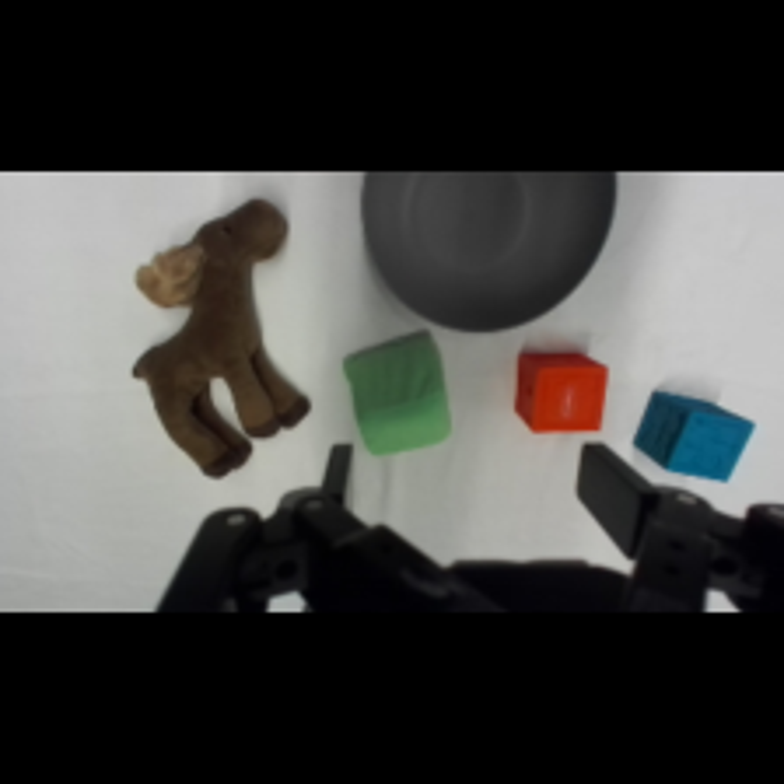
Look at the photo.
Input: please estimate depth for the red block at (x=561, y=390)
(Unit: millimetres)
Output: 336mm
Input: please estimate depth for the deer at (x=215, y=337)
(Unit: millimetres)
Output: 328mm
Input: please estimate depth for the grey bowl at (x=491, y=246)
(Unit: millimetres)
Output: 346mm
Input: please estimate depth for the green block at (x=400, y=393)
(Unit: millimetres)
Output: 350mm
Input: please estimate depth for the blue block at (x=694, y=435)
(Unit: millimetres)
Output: 346mm
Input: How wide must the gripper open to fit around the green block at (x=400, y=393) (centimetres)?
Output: 7.3cm
